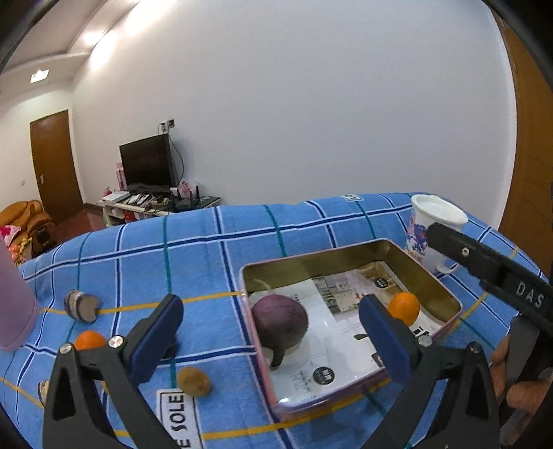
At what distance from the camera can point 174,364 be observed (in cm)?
15.8

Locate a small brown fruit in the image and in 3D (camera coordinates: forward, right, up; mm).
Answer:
(194, 381), at (130, -60, -114)

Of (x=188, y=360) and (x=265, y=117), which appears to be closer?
(x=188, y=360)

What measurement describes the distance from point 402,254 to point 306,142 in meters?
1.081

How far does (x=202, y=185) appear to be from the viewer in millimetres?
1583

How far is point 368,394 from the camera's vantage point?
5.03 inches

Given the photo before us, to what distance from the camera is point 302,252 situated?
0.945 feet

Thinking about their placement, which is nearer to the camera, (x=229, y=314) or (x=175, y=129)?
(x=229, y=314)

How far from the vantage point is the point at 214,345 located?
18.1 centimetres

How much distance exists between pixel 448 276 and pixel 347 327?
0.680 ft

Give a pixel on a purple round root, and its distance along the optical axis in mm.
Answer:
[280,323], 157 mm

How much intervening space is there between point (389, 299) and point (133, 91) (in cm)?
243.1

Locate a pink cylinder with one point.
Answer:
(13,304)

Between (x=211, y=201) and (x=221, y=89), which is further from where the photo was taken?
(x=211, y=201)

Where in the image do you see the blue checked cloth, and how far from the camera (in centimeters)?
[214,255], 27.0 centimeters

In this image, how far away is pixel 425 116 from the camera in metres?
0.772

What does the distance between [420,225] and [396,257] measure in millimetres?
61

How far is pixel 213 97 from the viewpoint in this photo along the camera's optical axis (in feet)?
3.949

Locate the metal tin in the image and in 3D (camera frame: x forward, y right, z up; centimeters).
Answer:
(446,294), at (16.2, 18.8, -6.2)

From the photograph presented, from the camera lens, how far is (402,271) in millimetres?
236

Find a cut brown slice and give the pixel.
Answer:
(81, 305)

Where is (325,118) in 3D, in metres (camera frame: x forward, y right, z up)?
(1.033, 0.306, 0.667)

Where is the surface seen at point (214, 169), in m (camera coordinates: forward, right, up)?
(1.471, -0.419, 0.495)
